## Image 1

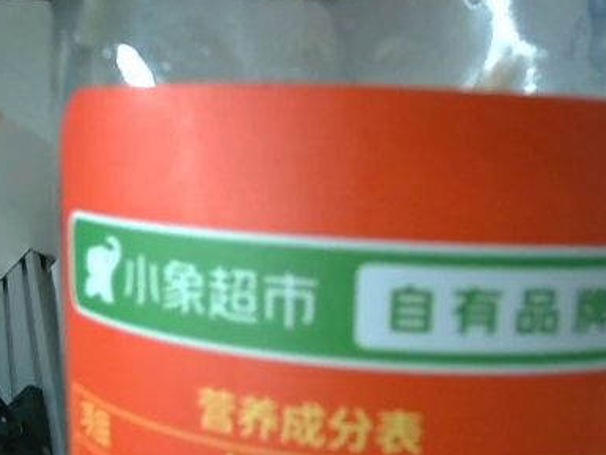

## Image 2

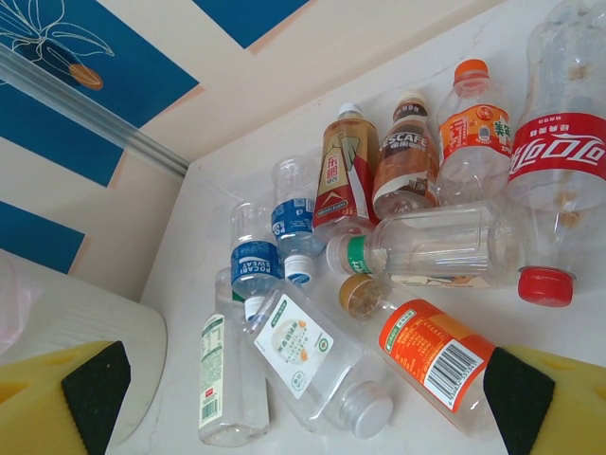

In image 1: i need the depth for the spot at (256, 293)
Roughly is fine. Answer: 42 mm from the camera.
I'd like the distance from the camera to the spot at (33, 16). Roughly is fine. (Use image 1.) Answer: The spot at (33, 16) sits about 360 mm away.
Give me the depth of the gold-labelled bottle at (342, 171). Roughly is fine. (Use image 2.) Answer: That's 379 mm.
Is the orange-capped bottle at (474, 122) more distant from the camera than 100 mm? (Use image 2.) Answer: Yes.
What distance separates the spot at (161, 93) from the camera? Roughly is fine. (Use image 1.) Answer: It's 44 mm away.
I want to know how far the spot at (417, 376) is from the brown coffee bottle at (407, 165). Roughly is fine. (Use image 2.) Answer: Best guess: 177 mm.
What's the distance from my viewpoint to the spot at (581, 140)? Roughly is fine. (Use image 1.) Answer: Roughly 40 mm from the viewpoint.
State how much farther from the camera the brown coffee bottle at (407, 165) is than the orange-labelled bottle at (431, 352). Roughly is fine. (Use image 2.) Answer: 88 mm, approximately.
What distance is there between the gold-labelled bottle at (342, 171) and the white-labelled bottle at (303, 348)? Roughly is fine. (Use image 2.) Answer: It's about 176 mm.
